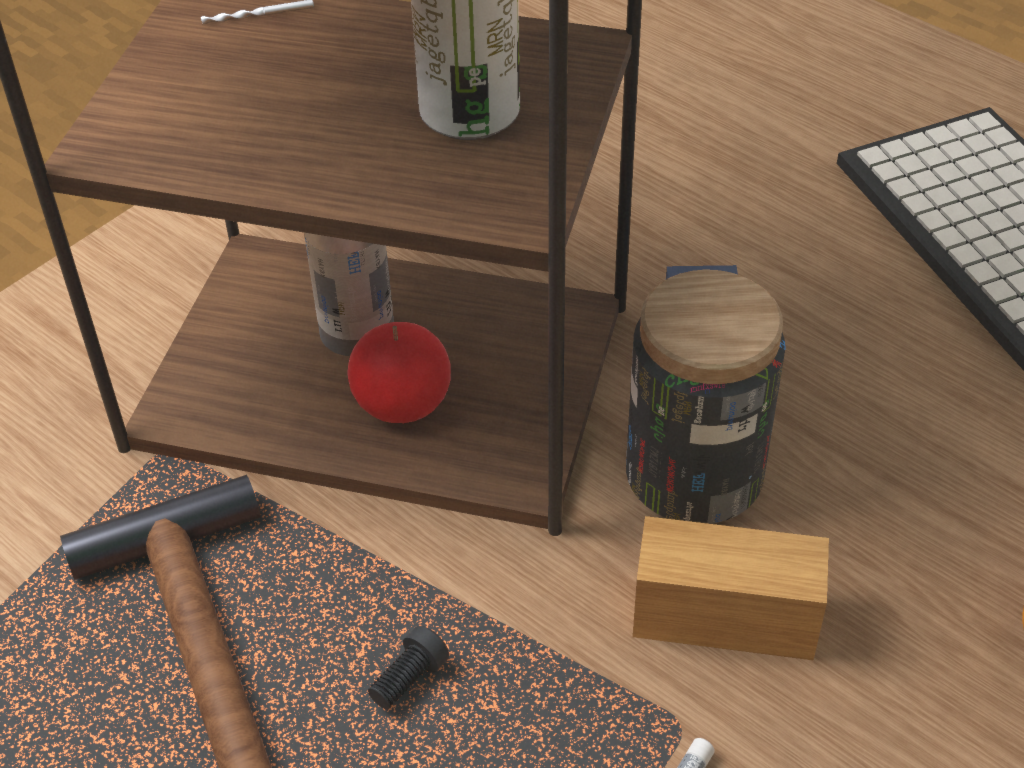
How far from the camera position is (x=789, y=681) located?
0.829 meters

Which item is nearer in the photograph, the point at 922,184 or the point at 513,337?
the point at 513,337

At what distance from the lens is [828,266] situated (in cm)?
104.8

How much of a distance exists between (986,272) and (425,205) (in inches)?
17.17

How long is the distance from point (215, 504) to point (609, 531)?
228 millimetres

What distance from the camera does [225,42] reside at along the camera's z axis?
86.2 centimetres

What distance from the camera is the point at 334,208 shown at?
2.510 ft

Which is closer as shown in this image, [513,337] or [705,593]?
[705,593]

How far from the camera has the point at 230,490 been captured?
890 mm

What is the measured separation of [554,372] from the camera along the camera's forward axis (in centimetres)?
79.5

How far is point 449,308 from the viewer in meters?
1.009

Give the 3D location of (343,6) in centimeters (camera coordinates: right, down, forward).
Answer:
(-9.7, -21.7, 88.4)

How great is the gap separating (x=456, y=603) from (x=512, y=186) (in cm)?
24.3

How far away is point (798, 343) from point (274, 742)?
0.423m

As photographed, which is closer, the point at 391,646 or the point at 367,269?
the point at 391,646

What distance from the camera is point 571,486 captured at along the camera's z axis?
0.922m

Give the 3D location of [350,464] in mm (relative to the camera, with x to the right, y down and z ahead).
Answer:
(-96, 48, 921)
